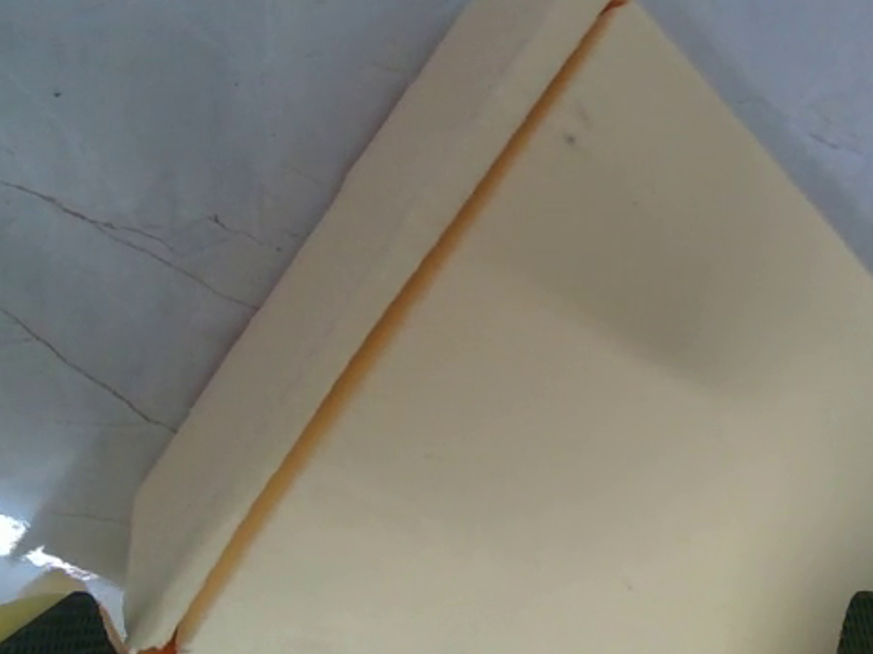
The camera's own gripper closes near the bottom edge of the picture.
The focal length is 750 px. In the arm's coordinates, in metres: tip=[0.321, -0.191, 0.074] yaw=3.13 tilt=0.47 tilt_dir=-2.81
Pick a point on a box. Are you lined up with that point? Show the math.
Box: at (591, 464)
Where the gripper would land: (426, 573)
Error right in the image ≈ 0.027 m
Error up in the image ≈ 0.011 m
Image right, in the arm's axes = (cos(yaw), sin(yaw)) = (cos(3.13), sin(3.13)) = (-1.000, 0.012)
Image up, in the arm's axes = (-sin(yaw), cos(yaw)) = (-0.012, -1.000)
Move = error right × image right + error up × image up = 0.027 × (-1.000, 0.012) + 0.011 × (-0.012, -1.000) = (-0.027, -0.011) m
New position = tip + move = (0.321, -0.191) + (-0.027, -0.011) = (0.294, -0.202) m
Length of the move = √((-0.027)² + (-0.011)²) = 0.029 m
Lined up (within 0.02 m)? 0.029 ≥ 0.02, so no
